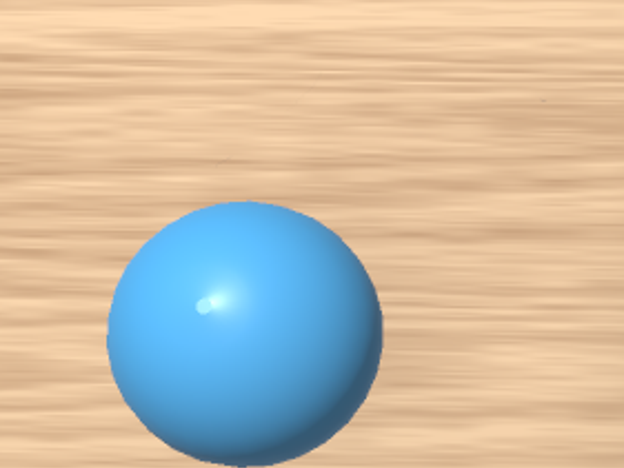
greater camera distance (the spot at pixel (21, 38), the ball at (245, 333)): spot at pixel (21, 38)
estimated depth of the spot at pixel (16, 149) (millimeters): 319
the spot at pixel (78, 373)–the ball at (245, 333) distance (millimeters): 95
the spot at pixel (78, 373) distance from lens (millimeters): 294
